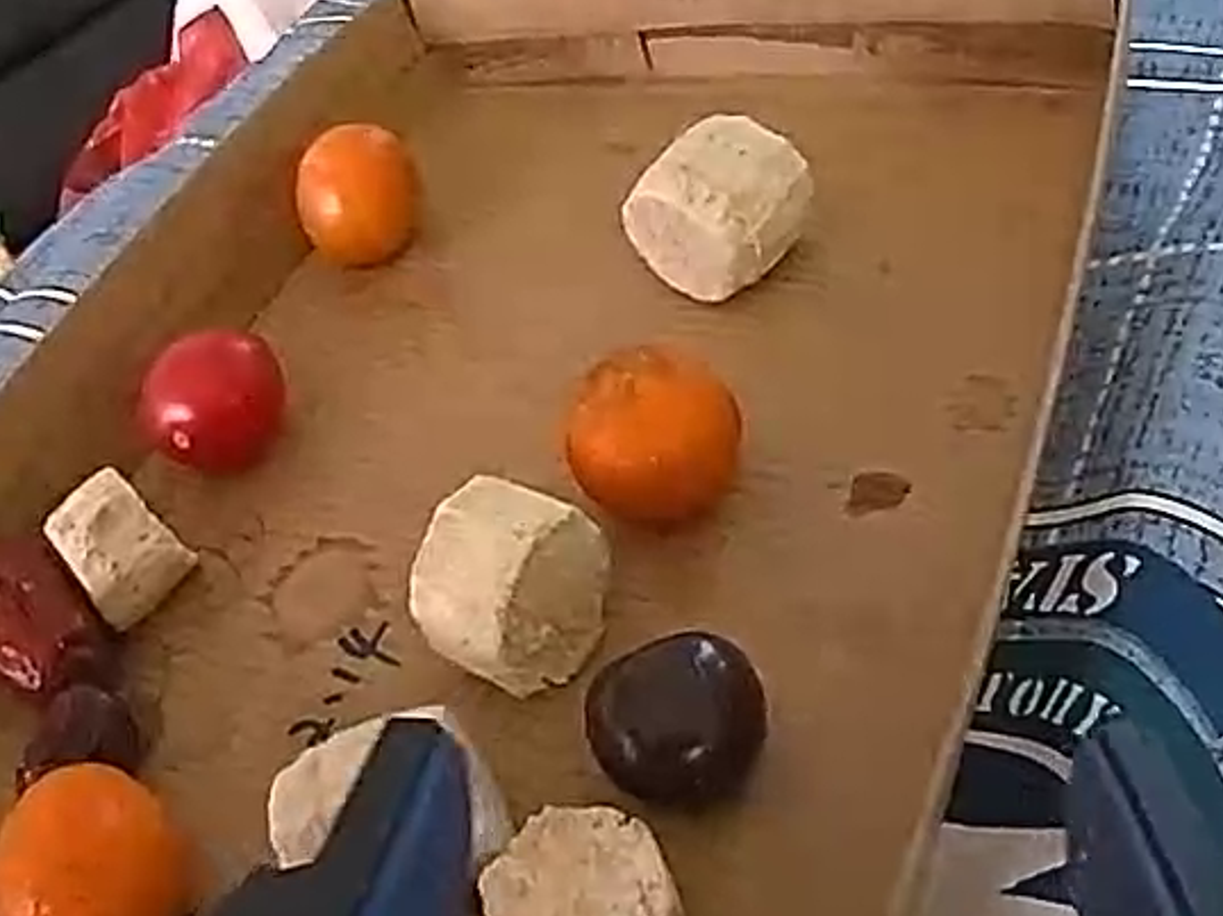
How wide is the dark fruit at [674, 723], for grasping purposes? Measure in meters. 0.027 m
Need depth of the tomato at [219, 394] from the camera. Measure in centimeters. 27.1 cm
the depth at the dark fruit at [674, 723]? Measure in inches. 7.7 in
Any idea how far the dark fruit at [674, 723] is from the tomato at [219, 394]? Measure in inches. 5.2 in
